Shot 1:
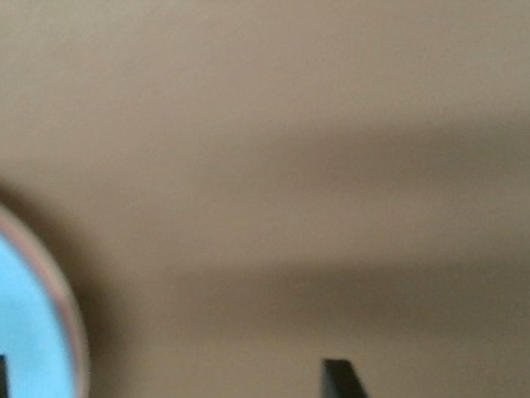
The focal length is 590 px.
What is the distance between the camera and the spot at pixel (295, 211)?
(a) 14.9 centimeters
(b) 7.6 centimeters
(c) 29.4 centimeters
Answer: c
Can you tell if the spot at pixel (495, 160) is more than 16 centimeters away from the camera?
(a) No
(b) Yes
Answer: b
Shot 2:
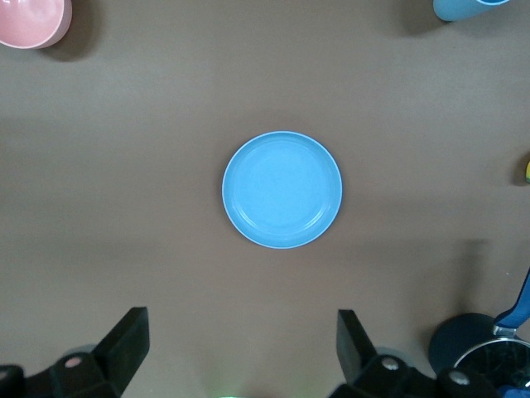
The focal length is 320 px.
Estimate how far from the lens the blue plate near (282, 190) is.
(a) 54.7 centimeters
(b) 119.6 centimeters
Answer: a
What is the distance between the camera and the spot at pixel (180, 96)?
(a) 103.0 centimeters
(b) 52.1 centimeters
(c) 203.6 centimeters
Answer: b
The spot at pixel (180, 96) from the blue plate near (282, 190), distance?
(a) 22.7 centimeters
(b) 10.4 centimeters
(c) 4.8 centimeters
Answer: a
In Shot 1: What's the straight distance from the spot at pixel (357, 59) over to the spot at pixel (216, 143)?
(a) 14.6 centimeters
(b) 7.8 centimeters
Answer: b
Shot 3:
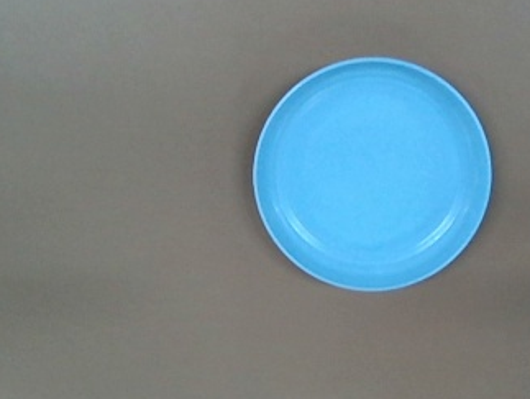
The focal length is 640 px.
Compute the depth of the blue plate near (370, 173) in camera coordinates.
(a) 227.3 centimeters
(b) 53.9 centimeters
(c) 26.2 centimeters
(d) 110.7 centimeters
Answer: b
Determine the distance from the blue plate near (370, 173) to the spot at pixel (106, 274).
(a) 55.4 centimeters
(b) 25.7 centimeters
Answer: b
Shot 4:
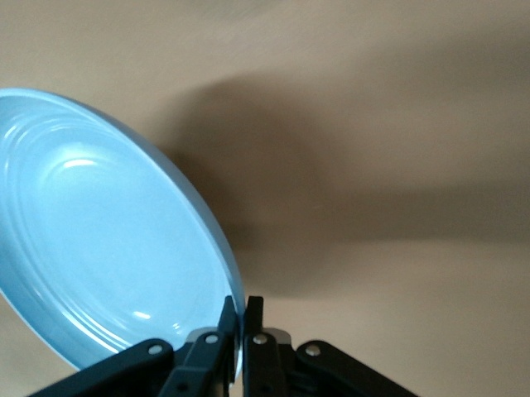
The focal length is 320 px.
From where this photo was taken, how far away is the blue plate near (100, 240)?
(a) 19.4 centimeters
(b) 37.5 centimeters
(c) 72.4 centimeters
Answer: a
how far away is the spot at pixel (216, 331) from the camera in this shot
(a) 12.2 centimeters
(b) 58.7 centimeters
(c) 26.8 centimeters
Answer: a
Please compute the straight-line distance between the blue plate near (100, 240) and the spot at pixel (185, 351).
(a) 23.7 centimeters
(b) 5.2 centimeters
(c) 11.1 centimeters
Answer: c
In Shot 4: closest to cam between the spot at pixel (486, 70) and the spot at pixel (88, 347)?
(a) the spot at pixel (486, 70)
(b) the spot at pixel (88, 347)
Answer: a
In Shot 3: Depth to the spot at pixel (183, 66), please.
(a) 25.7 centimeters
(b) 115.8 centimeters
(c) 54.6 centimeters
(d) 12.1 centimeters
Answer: c
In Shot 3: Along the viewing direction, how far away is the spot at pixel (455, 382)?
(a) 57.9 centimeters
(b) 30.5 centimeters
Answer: a
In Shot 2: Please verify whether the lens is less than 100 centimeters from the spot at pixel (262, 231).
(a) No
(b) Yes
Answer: b
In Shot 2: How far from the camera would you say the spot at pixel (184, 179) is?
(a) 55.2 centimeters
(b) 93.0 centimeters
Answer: a
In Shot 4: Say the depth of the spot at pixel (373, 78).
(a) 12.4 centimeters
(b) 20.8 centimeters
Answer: b
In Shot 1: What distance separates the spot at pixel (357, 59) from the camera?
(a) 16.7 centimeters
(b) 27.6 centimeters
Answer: b
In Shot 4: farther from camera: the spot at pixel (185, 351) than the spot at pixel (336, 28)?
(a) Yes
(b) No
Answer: b
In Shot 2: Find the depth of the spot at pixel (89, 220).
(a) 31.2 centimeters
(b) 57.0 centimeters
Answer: b
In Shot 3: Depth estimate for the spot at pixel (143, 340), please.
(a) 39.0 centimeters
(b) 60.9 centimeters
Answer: b
